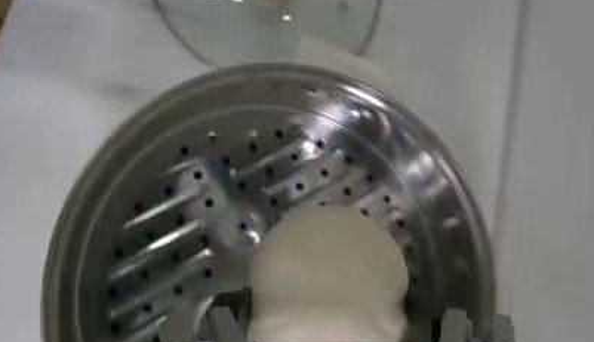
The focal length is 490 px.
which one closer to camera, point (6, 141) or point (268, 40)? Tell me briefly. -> For point (6, 141) versus point (268, 40), closer to the camera is point (6, 141).
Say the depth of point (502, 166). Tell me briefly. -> Point (502, 166) lies at roughly 0.63 metres from the camera.
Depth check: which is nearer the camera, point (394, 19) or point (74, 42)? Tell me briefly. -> Checking point (394, 19) against point (74, 42), the one with less depth is point (74, 42).
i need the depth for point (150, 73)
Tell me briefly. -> Point (150, 73) sits 0.54 metres from the camera.
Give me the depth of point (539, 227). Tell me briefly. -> Point (539, 227) appears at a camera distance of 0.54 metres.
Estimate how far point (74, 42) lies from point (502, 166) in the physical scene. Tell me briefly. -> In the real scene, point (502, 166) and point (74, 42) are separated by 0.53 metres, point to point.
